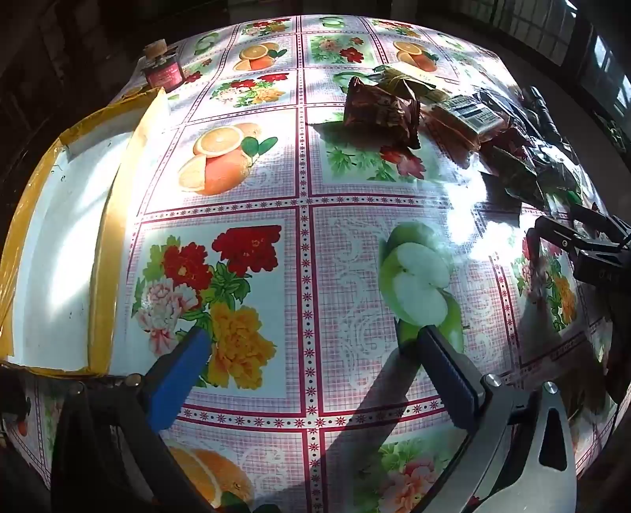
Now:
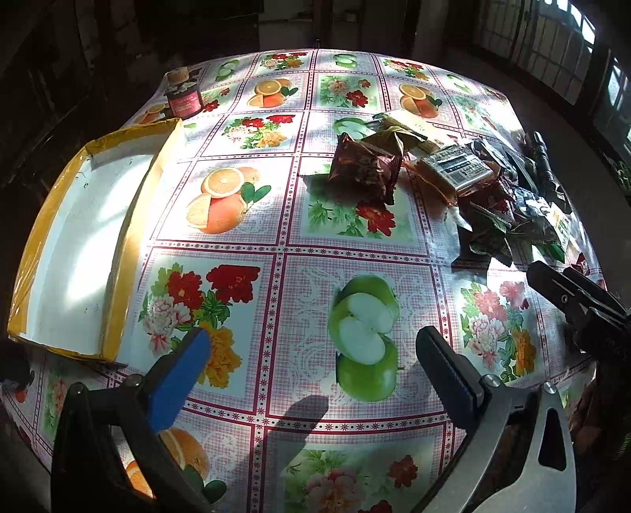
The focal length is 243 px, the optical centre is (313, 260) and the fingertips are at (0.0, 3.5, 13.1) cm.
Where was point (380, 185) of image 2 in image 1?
[403, 127]
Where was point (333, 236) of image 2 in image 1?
[362, 182]
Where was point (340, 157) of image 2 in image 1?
[353, 101]
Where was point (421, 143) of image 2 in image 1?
[430, 92]
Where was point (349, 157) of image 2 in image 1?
[364, 99]
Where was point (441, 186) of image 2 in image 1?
[462, 130]
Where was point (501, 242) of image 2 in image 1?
[533, 185]
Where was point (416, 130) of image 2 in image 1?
[422, 79]
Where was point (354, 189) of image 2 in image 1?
[373, 134]
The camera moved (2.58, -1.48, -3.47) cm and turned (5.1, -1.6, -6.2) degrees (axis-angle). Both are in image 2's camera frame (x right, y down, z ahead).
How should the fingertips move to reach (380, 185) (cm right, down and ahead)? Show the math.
Same point in image 1: (403, 127)
Lens distortion: too large to triangulate
Depth by eye ≈ 20.0 cm
Right of the camera ≈ 5.9 cm
Down from the camera ≈ -6.5 cm
From the fingertips = (right, down, depth) − fingertips = (5.9, -6.5, 20.0) − (0.0, 3.5, 13.1) = (5.9, -10.0, 6.9) cm
Would the fingertips close on that exact spot? no
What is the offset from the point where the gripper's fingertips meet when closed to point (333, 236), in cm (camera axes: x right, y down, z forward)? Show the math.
Same point in image 1: (362, 182)
Lens distortion: small
Corrected for the turn = (362, 182) rotated by (-5.1, 1.6, 6.2) degrees = (375, 211)
Parallax in x = 375 − 333 = 42 px
Pixels from centre = 375 − 313 = 62 px
Depth = (focal length × move right − pixels from centre × move ahead) / parallax = (243 × 2.58 − 62 × (-3.47)) / 42 = (626.94 − (-215.14)) / 42 = 842.08 / 42 = 20.0 cm
Right of the camera = (x − centre x) × depth / focal length = (333 − 313) × 20.0 / 243 = 1.6 cm
Down from the camera = (y − centre y) × depth / focal length = (236 − 260) × 20.0 / 243 = -2.0 cm
From the fingertips = (right, down, depth) − fingertips = (1.6, -2.0, 20.0) − (0.0, 3.5, 13.1) = (1.6, -5.5, 6.9) cm
Would the fingertips close on that exact spot? no
